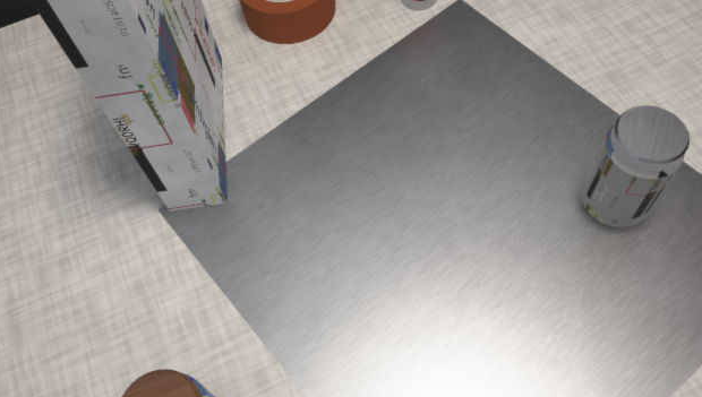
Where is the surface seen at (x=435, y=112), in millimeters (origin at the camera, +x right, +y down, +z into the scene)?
(88, -90, 686)

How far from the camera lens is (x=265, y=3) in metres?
0.715

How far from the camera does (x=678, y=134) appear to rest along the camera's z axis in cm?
52.1

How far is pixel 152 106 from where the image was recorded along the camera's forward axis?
1.671ft

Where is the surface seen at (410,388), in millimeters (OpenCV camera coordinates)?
(50, 160, 548)

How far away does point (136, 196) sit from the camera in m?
0.662

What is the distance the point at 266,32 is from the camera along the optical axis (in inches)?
29.05

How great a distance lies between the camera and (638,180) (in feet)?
1.741

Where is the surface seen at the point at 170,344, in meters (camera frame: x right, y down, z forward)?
(-0.161, 0.130, 0.583)

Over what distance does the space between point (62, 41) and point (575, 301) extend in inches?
18.05

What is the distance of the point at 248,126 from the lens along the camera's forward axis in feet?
2.281

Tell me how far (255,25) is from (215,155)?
0.639ft

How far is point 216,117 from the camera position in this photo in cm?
65.9

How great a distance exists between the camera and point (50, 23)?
0.425 meters
